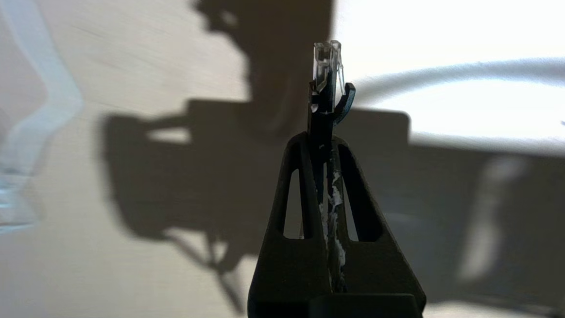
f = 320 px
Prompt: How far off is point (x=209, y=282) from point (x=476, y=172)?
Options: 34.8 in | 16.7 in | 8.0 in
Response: 8.0 in

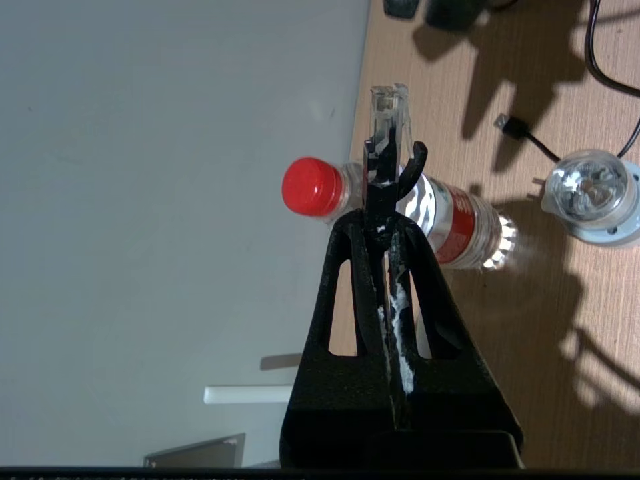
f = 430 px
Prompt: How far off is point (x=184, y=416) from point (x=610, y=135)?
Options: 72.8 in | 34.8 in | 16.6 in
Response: 16.6 in

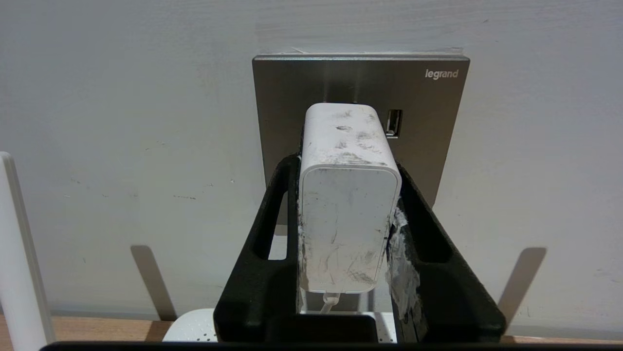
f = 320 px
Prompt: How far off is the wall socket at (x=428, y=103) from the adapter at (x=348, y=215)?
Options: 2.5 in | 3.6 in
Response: 2.5 in

